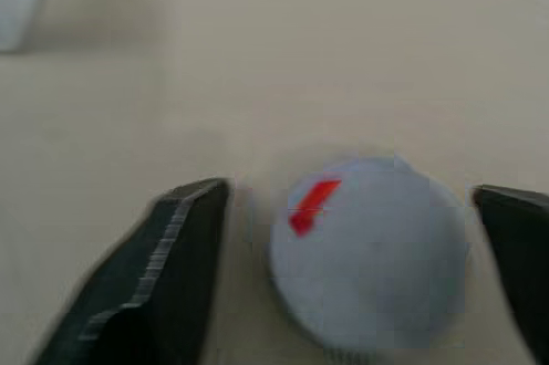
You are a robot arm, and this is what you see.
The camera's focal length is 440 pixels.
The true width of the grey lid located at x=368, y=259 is 1.7 inches.
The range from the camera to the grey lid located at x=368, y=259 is 3.7 inches.
